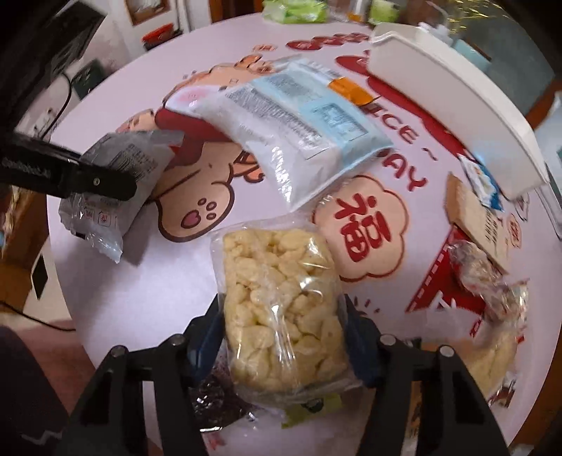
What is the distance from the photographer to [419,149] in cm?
18.0

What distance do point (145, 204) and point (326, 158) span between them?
14.9 cm

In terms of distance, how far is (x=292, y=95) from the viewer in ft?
0.513

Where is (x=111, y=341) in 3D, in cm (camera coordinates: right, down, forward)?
(-14.0, 8.2, 12.0)

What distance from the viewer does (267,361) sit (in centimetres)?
8.4

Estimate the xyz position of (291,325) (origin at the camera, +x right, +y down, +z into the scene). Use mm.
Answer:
(5, 38, 92)

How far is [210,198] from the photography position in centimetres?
15.6

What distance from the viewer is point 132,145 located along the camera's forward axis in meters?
0.120

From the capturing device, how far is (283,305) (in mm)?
97

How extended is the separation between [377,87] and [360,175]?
6.62 inches

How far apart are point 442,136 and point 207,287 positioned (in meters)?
0.310

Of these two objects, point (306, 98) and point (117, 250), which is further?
point (306, 98)

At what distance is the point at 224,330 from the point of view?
99mm

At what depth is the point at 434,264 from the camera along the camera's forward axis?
0.479ft

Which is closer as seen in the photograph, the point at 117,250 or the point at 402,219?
the point at 117,250

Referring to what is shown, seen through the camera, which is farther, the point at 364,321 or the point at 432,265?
the point at 432,265

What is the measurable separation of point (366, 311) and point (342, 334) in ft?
0.171

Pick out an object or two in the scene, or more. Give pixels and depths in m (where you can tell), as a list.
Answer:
- small blue packet (481, 182)
- long white tray (457, 105)
- round table (141, 281): 0.136 m
- cracker pack (474, 218)
